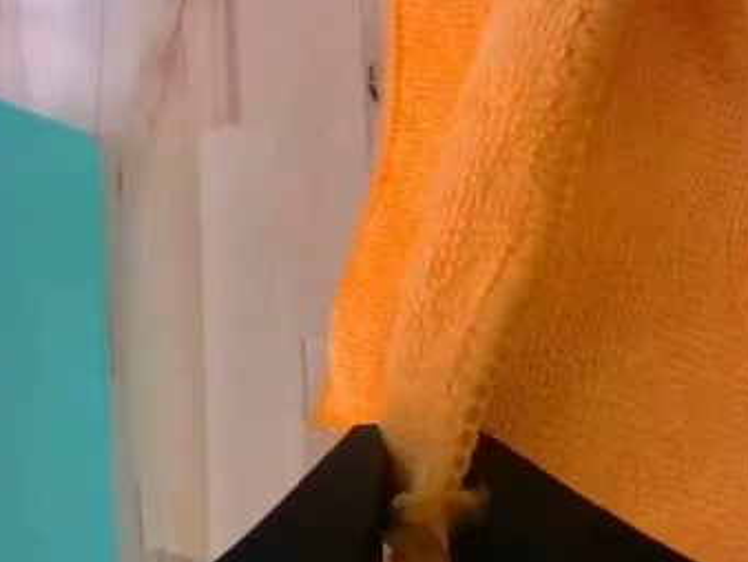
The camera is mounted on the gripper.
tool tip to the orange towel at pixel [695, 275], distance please around 7 cm
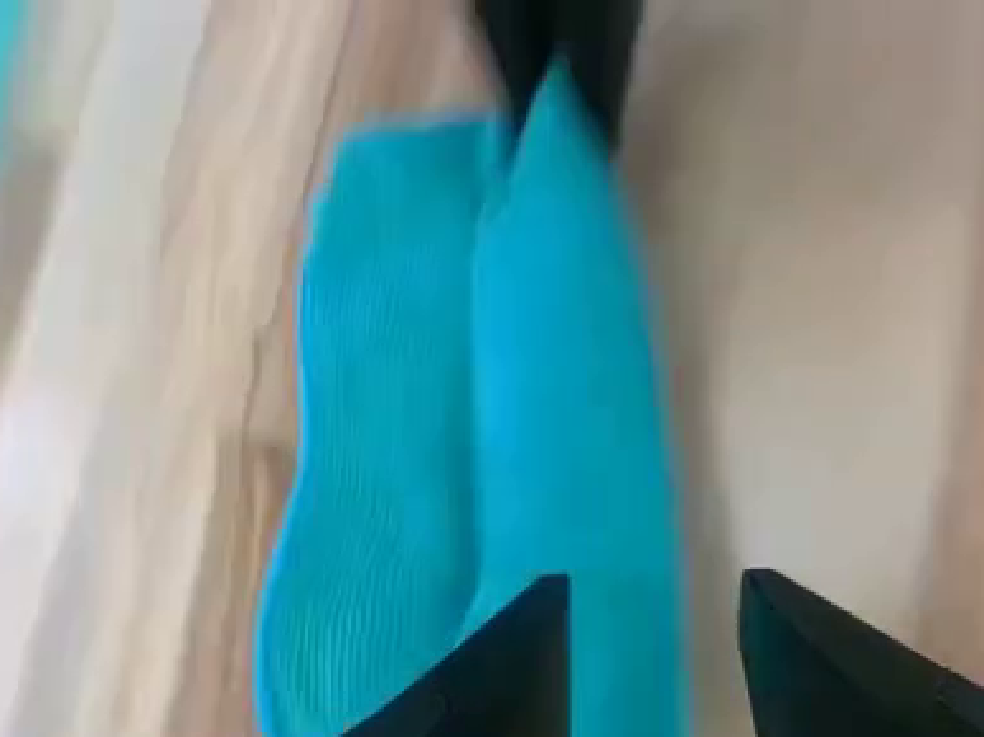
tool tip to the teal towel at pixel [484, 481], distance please around 5 cm
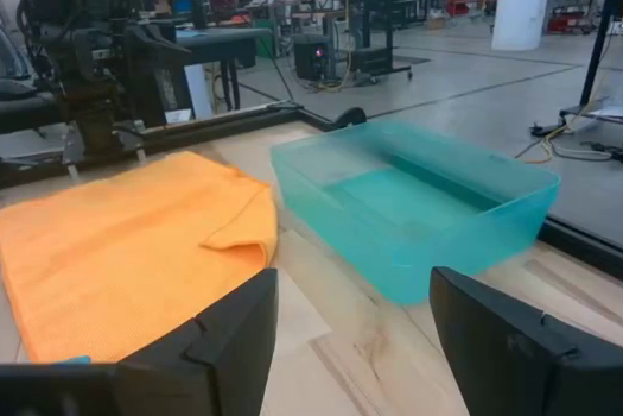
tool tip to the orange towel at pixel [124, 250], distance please around 36 cm
